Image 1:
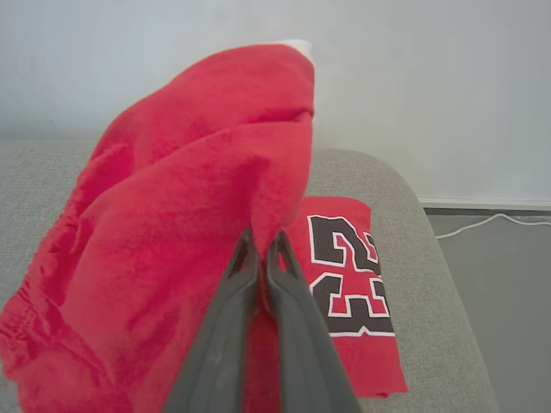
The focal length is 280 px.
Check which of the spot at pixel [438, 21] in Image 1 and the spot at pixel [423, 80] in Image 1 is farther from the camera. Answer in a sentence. Between the spot at pixel [438, 21] in Image 1 and the spot at pixel [423, 80] in Image 1, the greater distance from the camera belongs to the spot at pixel [423, 80] in Image 1.
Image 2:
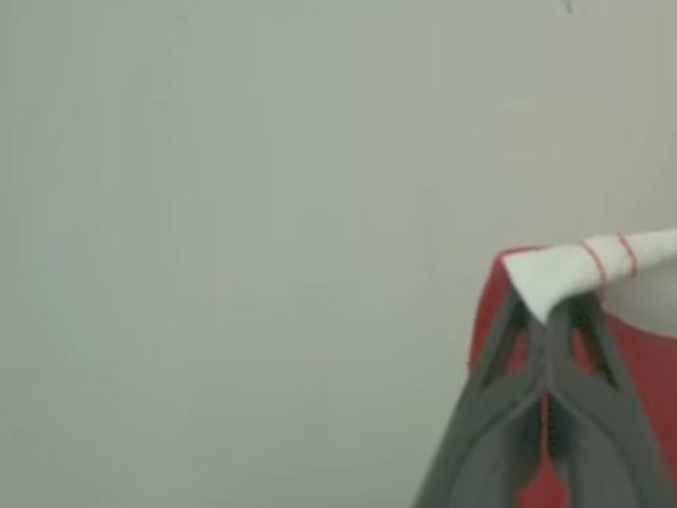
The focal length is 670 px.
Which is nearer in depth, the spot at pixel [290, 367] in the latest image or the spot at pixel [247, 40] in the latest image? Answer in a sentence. Of the two, the spot at pixel [290, 367] in the latest image and the spot at pixel [247, 40] in the latest image, the one nearest the camera is the spot at pixel [247, 40] in the latest image.
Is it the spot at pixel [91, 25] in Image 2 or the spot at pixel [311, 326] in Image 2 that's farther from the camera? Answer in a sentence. In terms of distance to the camera, between the spot at pixel [91, 25] in Image 2 and the spot at pixel [311, 326] in Image 2 the larger belongs to the spot at pixel [311, 326] in Image 2.
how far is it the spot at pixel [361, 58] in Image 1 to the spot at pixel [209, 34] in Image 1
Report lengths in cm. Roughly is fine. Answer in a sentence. Measured point to point, the spot at pixel [361, 58] in Image 1 and the spot at pixel [209, 34] in Image 1 are 19 centimeters apart.
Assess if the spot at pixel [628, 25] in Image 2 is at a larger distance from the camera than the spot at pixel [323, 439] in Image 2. No.
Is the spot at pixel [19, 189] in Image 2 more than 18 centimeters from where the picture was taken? Yes.
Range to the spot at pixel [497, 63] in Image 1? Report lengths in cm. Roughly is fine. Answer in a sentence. The depth of the spot at pixel [497, 63] in Image 1 is 38 centimeters.
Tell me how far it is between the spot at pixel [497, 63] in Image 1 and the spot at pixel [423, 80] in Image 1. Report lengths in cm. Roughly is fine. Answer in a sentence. Between the spot at pixel [497, 63] in Image 1 and the spot at pixel [423, 80] in Image 1, the distance is 10 centimeters.
